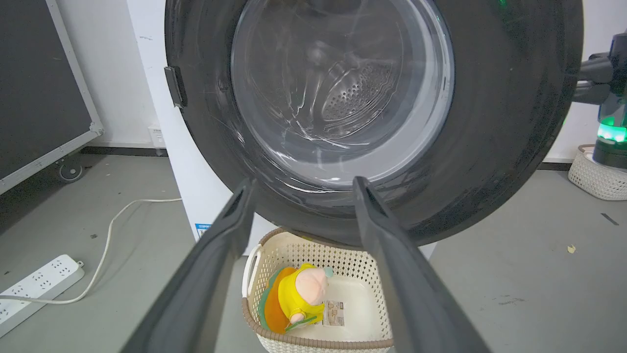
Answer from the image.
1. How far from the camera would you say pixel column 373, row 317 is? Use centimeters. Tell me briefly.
Approximately 52.0 cm.
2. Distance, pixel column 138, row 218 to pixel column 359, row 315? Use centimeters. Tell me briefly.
Estimated: 74.6 cm.
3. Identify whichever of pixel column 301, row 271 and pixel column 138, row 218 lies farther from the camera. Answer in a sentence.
Pixel column 138, row 218 lies farther out.
